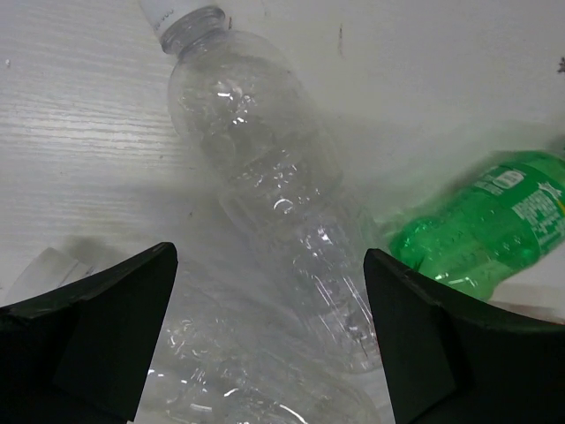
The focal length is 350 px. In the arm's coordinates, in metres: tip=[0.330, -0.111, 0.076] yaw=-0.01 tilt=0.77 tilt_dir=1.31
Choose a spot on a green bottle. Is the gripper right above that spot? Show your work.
Green bottle: at (500, 223)
Where the gripper would land: (248, 228)
Offset right in the picture: about 0.130 m
Offset up in the picture: about 0.008 m
Picture right, in the arm's axes = (cos(yaw), sin(yaw)) = (cos(-0.01), sin(-0.01)) = (1.000, -0.010)
Picture up, in the arm's axes = (-sin(yaw), cos(yaw)) = (0.010, 1.000)
Move = offset right * picture right + offset up * picture up = 0.130 * (1.000, -0.010) + 0.008 * (0.010, 1.000) = (0.130, 0.007) m
New position = tip + move = (0.330, -0.111) + (0.130, 0.007) = (0.460, -0.104) m
Length of the move = sqrt(0.130^2 + 0.007^2) = 0.130 m
Lined up (within 0.02 m)? 0.130 >= 0.02, so no
